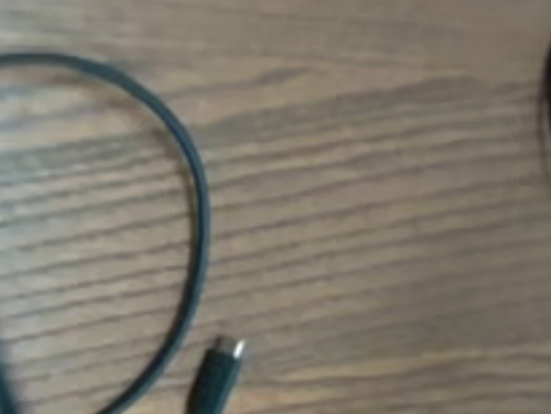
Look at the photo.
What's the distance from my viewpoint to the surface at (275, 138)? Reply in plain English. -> I'd say 347 mm.
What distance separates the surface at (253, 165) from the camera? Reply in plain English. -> 340 mm, roughly.
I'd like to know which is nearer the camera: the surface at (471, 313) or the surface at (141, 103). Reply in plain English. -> The surface at (141, 103).
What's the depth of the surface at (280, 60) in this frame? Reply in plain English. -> Around 348 mm.
